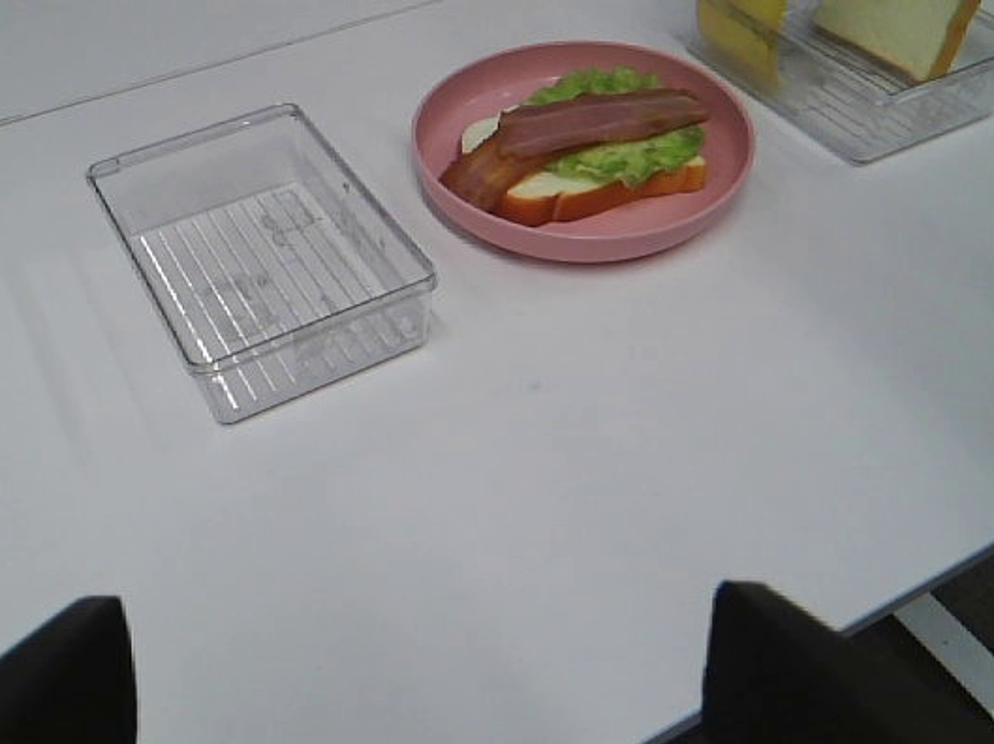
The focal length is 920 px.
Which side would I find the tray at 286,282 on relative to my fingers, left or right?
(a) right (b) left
b
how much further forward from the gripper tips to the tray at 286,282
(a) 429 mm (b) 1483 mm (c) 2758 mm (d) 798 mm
a
